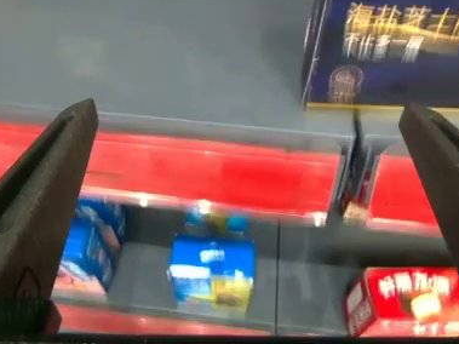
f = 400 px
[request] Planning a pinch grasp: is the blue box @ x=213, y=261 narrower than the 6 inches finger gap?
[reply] Yes
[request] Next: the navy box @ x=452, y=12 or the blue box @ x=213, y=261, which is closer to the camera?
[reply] The navy box
